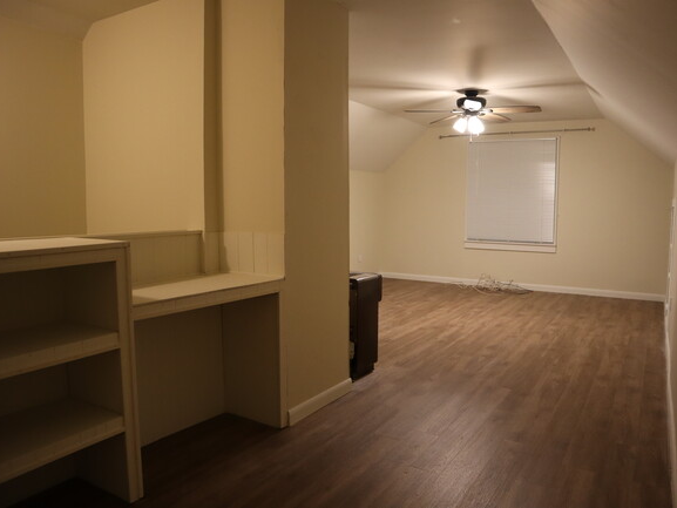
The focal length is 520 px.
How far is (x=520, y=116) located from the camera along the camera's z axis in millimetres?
6968

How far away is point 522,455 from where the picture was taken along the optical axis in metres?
2.63

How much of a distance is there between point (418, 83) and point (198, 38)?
8.70 feet

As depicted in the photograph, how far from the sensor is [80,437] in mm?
2071

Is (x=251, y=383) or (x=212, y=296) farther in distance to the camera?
(x=251, y=383)

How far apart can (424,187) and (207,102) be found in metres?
5.71

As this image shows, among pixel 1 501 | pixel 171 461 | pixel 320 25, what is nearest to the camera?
pixel 1 501

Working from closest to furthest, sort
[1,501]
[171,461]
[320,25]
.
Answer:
[1,501]
[171,461]
[320,25]

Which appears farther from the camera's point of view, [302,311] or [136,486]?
[302,311]

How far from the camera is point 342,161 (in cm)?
333

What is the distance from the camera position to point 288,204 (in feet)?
9.50

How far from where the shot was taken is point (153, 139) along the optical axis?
3.24 meters

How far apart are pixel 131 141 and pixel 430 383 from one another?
8.56 ft

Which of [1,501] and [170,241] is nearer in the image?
[1,501]

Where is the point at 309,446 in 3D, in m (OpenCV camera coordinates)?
(-0.16, 1.03, 2.76)

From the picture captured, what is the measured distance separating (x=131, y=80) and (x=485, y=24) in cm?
233

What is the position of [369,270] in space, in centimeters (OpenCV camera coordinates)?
(51, 27, 857)

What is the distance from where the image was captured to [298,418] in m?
3.06

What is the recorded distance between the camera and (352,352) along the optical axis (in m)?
3.78

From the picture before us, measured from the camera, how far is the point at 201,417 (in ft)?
9.99

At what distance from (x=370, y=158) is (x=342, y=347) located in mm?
4944

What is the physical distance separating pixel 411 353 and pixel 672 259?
94.6 inches

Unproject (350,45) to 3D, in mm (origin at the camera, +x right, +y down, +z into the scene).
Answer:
(89, -1570, 3884)
